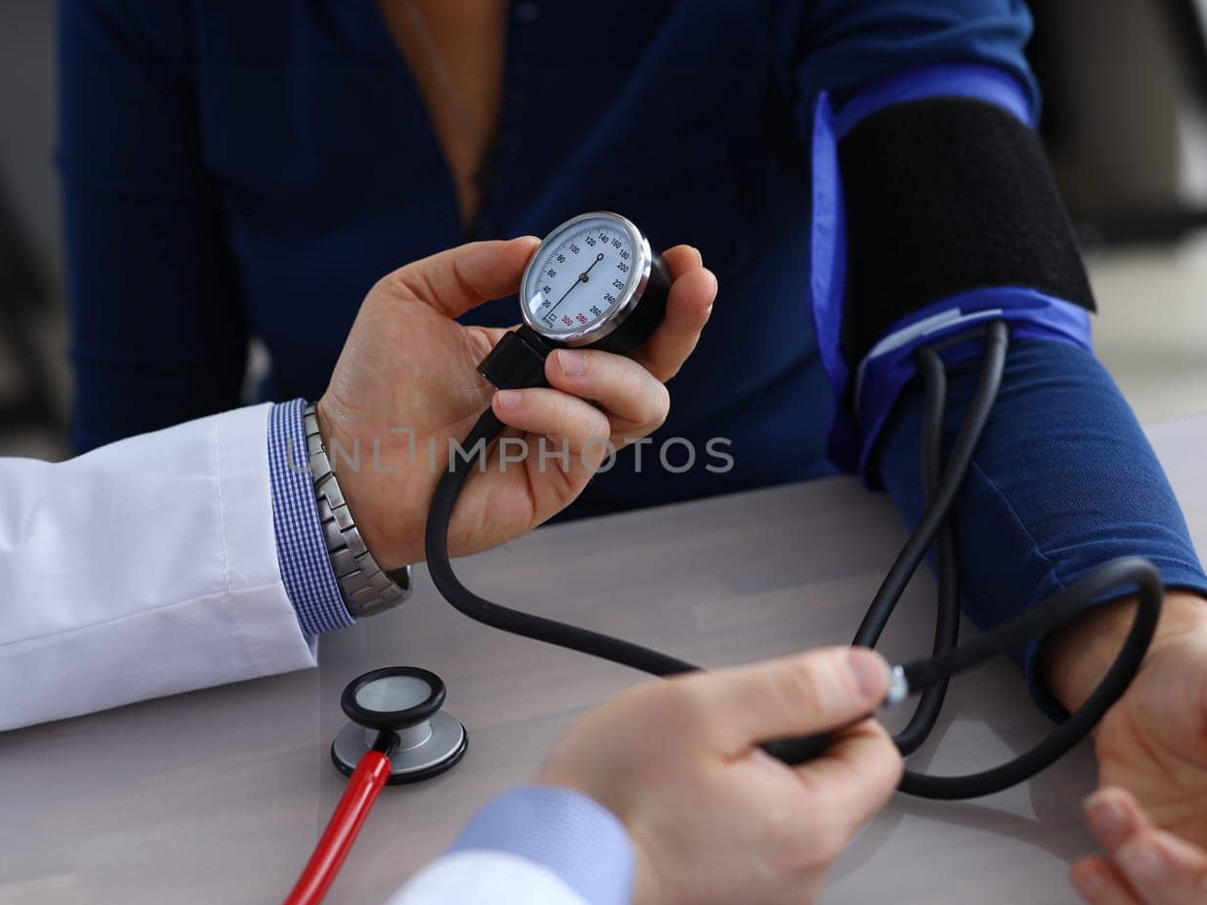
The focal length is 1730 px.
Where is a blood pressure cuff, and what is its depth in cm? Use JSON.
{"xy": [930, 237], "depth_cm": 70.9}
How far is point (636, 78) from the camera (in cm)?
81.1
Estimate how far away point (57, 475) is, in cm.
64.5
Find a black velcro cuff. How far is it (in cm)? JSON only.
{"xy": [948, 214], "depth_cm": 71.0}
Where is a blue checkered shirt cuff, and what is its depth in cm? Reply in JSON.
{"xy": [301, 527], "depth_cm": 63.1}
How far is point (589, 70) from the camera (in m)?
0.826
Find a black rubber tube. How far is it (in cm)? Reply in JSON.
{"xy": [879, 607], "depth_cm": 59.6}
